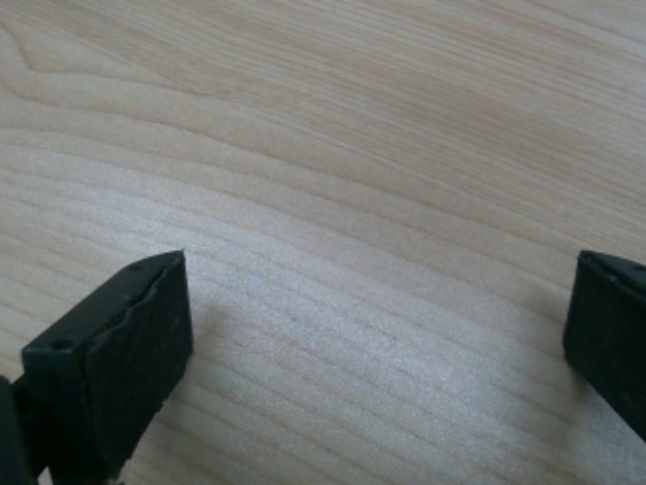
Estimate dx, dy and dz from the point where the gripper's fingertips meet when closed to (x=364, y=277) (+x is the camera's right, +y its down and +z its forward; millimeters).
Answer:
(-3, 2, -5)

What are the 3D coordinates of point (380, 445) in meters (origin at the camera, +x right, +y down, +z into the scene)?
(0.012, 0.042, 0.090)

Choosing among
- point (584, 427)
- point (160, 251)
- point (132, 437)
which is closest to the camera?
point (132, 437)

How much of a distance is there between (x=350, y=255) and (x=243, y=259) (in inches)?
1.05

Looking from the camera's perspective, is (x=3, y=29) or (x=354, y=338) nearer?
(x=354, y=338)

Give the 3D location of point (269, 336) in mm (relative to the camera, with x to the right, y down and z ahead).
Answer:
(-12, 22, 102)

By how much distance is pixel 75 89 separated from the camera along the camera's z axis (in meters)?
0.14

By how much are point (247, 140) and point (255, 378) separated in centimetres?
6.6

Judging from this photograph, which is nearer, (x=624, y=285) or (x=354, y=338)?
(x=624, y=285)

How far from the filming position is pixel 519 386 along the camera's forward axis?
3.69 inches

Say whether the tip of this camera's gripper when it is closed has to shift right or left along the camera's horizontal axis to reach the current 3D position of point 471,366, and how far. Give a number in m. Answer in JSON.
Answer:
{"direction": "right", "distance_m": 0.020}

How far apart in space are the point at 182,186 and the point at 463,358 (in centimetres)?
8.4

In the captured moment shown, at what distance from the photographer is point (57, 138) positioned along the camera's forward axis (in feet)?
0.43

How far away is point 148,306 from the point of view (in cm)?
7.1

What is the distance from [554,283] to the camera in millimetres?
103

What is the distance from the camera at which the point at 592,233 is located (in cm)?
10.8

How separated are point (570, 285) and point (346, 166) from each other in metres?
0.06

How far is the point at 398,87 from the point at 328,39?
0.03 meters

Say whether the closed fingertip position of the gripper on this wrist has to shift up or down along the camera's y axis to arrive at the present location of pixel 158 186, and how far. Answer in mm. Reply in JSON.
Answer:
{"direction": "up", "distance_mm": 22}

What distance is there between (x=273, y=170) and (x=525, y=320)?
0.07m

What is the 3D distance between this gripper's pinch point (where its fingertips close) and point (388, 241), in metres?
0.008

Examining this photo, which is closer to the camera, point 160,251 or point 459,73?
point 160,251

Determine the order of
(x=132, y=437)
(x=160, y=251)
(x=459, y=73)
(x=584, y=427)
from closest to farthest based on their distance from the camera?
(x=132, y=437) < (x=584, y=427) < (x=160, y=251) < (x=459, y=73)

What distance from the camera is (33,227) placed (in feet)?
0.39

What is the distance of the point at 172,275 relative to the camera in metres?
0.08

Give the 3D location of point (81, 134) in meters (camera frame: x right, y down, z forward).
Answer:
(-0.070, -0.032, 0.130)

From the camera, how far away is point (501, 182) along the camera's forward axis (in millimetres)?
116
